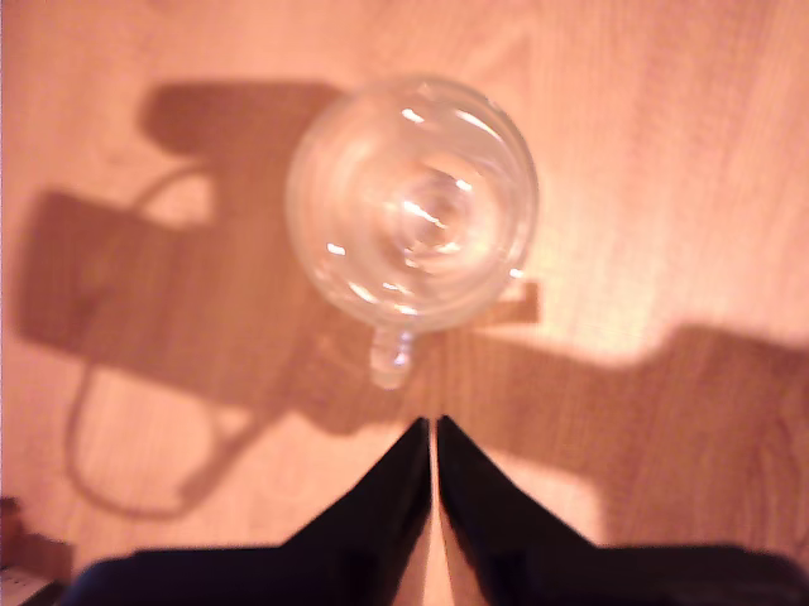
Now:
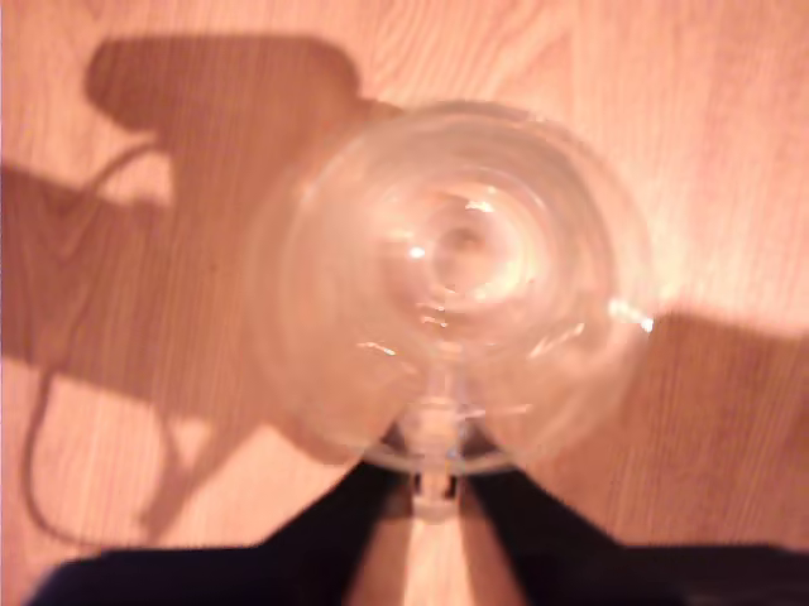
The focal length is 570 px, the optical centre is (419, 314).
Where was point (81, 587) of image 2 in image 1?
on the gripper
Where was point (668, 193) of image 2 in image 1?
[604, 168]
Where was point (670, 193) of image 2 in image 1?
[606, 168]
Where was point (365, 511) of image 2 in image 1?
on the gripper
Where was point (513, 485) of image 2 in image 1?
on the gripper
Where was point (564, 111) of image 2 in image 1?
[522, 98]
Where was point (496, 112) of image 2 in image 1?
[467, 97]
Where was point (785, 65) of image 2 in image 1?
[700, 67]
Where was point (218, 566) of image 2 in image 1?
on the gripper
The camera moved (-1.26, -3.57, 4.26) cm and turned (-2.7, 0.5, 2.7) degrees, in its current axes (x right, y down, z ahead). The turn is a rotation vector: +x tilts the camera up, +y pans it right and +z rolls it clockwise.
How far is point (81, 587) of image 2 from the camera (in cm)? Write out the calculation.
Same point in image 1: it moves with the camera, so can't triangulate
Depth by eye: about 5.4 cm
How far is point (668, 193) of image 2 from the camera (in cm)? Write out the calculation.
Same point in image 1: (604, 168)
Lens distortion: small
Corrected for the turn = (604, 168) rotated by (2.7, -0.5, -2.7) degrees = (593, 131)
Disparity in x = 593 - 668 = -75 px
Pixels from centre = 593 - 419 = 174 px
Depth = (focal length * move right - pixels from centre * move ahead) / disparity = (570 * (-1.26) - 174 * 4.26) / (-75) = (-718.2 - 741.24) / (-75) = -1459.44 / (-75) = 19.5 cm
